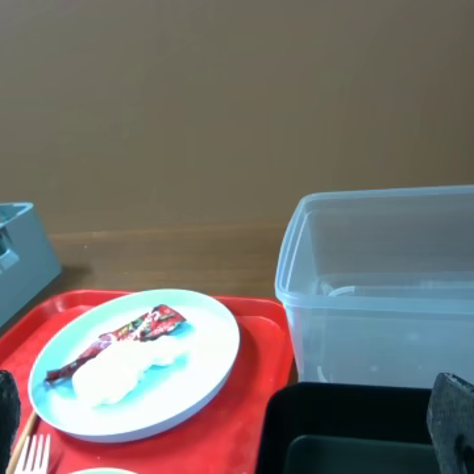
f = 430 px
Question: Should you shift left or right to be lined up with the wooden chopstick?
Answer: Left.

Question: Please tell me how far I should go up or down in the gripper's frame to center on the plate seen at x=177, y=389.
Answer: Down 18.4 cm.

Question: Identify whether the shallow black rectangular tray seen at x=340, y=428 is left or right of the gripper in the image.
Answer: Right.

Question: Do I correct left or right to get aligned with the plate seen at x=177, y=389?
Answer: Left.

